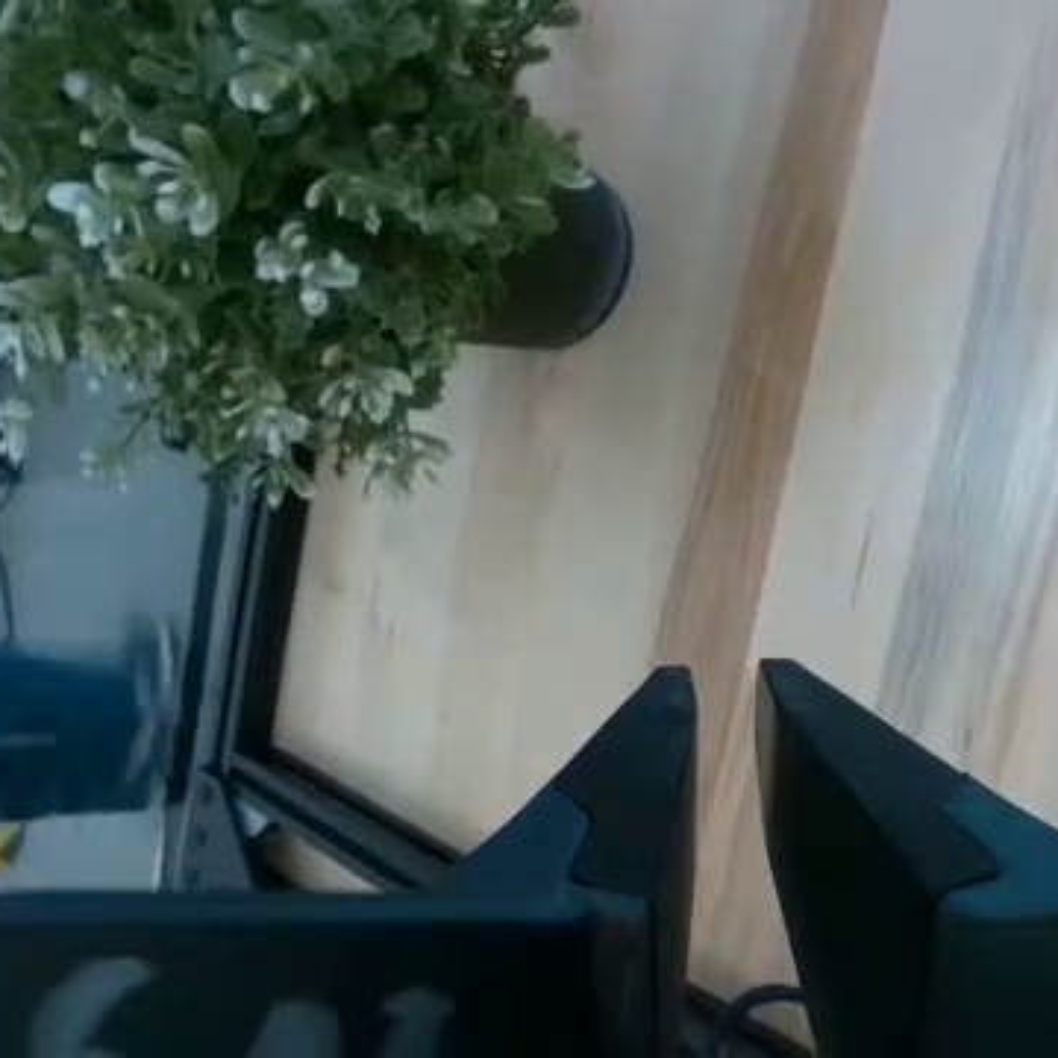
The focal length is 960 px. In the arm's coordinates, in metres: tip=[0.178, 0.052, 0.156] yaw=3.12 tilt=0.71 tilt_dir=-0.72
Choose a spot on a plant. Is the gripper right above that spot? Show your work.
Plant: at (239, 186)
Where the gripper would land: (1028, 654)
Offset right in the picture ≈ -0.115 m
Offset up in the picture ≈ 0.098 m
Picture right, in the arm's axes = (cos(yaw), sin(yaw)) = (cos(3.12), sin(3.12)) = (-1.000, 0.022)
Picture up, in the arm's axes = (-sin(yaw), cos(yaw)) = (-0.022, -1.000)
Move = offset right · picture right + offset up · picture up = -0.115 · (-1.000, 0.022) + 0.098 · (-0.022, -1.000) = (0.113, -0.101) m
New position = tip + move = (0.178, 0.052) + (0.113, -0.101) = (0.291, -0.049) m
Distance to move = √(0.113² + (-0.101)²) = 0.152 m
Lined up (within 0.02 m)? 0.152 ≥ 0.02, so no
